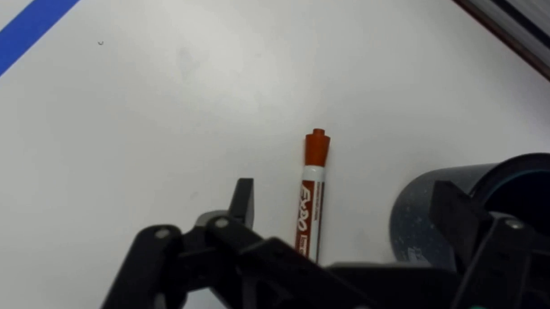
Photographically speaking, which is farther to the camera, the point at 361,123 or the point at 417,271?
the point at 361,123

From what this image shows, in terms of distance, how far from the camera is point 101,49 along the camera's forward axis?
0.250 metres

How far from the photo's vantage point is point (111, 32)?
25.2cm

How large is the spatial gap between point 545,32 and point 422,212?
0.184 meters

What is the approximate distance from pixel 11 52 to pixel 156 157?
0.426 feet

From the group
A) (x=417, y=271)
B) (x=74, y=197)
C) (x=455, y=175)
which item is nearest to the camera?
(x=417, y=271)

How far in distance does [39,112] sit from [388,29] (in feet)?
0.910

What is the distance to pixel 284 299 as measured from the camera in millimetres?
81

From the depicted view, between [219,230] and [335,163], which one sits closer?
[219,230]

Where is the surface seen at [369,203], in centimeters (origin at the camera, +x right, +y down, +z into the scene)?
(7.4, 3.8, 25.8)

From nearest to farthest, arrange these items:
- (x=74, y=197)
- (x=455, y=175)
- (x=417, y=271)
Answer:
(x=417, y=271) < (x=455, y=175) < (x=74, y=197)

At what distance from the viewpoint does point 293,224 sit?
25.1 cm

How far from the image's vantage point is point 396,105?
26.8 centimetres

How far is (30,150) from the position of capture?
0.239 meters

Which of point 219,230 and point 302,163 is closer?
point 219,230

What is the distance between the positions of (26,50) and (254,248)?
25.5 cm

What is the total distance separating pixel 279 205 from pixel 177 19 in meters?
0.165

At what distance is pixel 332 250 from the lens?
0.826 feet

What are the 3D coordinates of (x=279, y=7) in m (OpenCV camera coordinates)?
(0.003, -0.119, 0.267)

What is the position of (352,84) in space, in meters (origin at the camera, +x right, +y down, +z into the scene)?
(0.063, -0.057, 0.267)

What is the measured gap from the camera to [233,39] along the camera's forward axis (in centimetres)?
26.1

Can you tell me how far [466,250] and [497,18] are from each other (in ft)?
0.788

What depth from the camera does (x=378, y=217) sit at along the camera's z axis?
0.845 feet
